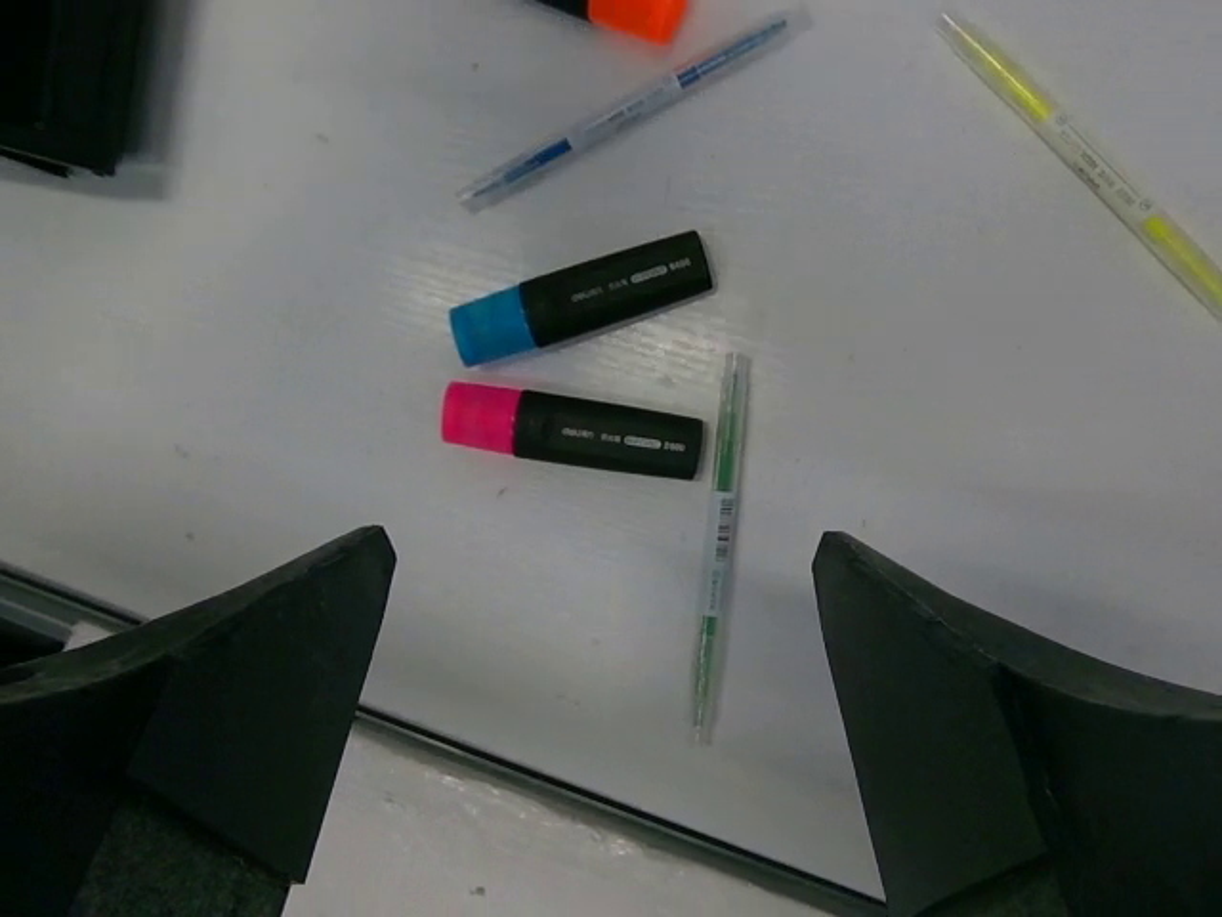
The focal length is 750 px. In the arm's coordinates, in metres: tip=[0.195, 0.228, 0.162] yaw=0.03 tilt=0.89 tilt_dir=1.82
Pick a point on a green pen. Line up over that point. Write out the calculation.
Green pen: pixel (718, 541)
Where the gripper would land: (715, 501)
Gap right in the image ≈ 0.001 m
Gap up in the image ≈ -0.016 m
Image right, in the arm's axes = (cos(yaw), sin(yaw)) = (cos(0.03), sin(0.03)) = (1.000, 0.030)
Image up, in the arm's axes = (-sin(yaw), cos(yaw)) = (-0.030, 1.000)
Move = gap right · image right + gap up · image up = 0.001 · (1.000, 0.030) + (-0.016) · (-0.030, 1.000) = (0.001, -0.016) m
Goal = tip + move = (0.195, 0.228) + (0.001, -0.016) = (0.196, 0.212) m
Length of the move = √(0.001² + (-0.016)²) = 0.016 m
Lined up to begin with (within 0.02 m)? 0.016 < 0.02, so yes
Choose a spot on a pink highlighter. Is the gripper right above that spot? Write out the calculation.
Pink highlighter: pixel (573, 430)
Where the gripper would land: (715, 501)
Gap right in the image ≈ -0.053 m
Gap up in the image ≈ 0.027 m
Image right, in the arm's axes = (cos(yaw), sin(yaw)) = (cos(0.03), sin(0.03)) = (1.000, 0.030)
Image up, in the arm's axes = (-sin(yaw), cos(yaw)) = (-0.030, 1.000)
Move = gap right · image right + gap up · image up = -0.053 · (1.000, 0.030) + 0.027 · (-0.030, 1.000) = (-0.054, 0.025) m
Goal = tip + move = (0.195, 0.228) + (-0.054, 0.025) = (0.141, 0.253) m
Length of the move = √((-0.054)² + 0.025²) = 0.060 m
Lined up (within 0.02 m)? 0.060 ≥ 0.02, so no
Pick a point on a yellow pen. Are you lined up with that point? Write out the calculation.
Yellow pen: pixel (1089, 163)
Where the gripper would land: (715, 501)
Gap right in the image ≈ 0.130 m
Gap up in the image ≈ 0.119 m
Image right, in the arm's axes = (cos(yaw), sin(yaw)) = (cos(0.03), sin(0.03)) = (1.000, 0.030)
Image up, in the arm's axes = (-sin(yaw), cos(yaw)) = (-0.030, 1.000)
Move = gap right · image right + gap up · image up = 0.130 · (1.000, 0.030) + 0.119 · (-0.030, 1.000) = (0.126, 0.123) m
Goal = tip + move = (0.195, 0.228) + (0.126, 0.123) = (0.321, 0.351) m
Length of the move = √(0.126² + 0.123²) = 0.176 m
Lined up (within 0.02 m)? 0.176 ≥ 0.02, so no
